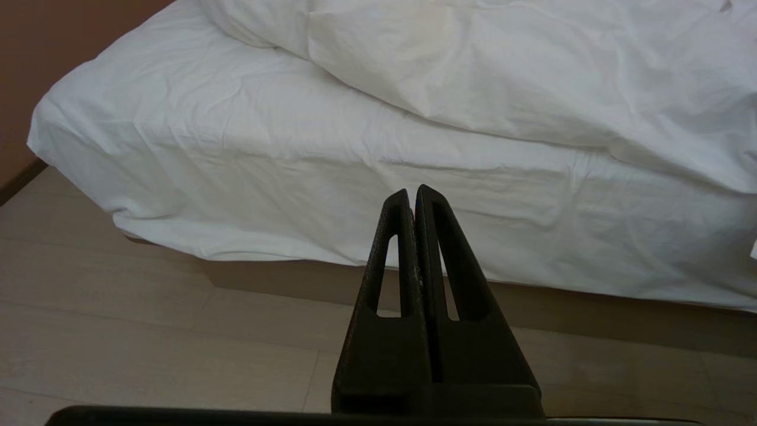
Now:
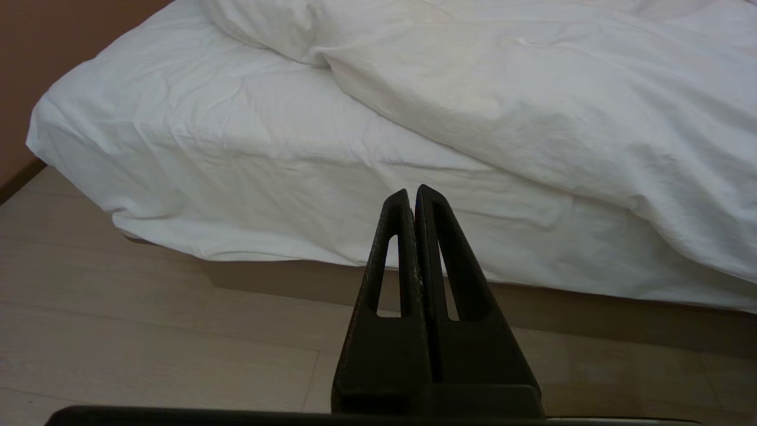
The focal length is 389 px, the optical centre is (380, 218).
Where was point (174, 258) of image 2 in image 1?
[174, 258]
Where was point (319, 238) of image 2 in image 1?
[319, 238]
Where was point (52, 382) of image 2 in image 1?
[53, 382]
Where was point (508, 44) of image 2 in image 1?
[508, 44]
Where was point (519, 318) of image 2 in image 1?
[520, 317]
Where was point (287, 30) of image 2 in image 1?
[287, 30]
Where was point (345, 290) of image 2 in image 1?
[345, 290]
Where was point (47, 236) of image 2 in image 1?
[47, 237]
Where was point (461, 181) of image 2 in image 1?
[461, 181]
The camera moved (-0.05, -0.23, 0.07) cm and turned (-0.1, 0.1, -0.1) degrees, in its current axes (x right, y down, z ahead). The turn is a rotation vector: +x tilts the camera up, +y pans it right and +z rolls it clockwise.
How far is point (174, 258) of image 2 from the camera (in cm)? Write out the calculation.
In image 1: (174, 258)
Lens distortion: small
Corrected for the turn = (174, 258) rotated by (0.1, -0.1, 0.1) degrees = (173, 257)
Shift in x = 173 - 174 = -1 px, too small to triangulate
Depth: about 110.5 cm
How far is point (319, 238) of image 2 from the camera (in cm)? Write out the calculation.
In image 1: (319, 238)
Lens distortion: small
Corrected for the turn = (319, 238) rotated by (0.1, -0.1, 0.1) degrees = (318, 237)
Shift in x = 318 - 319 = -1 px, too small to triangulate
Depth: about 68.1 cm
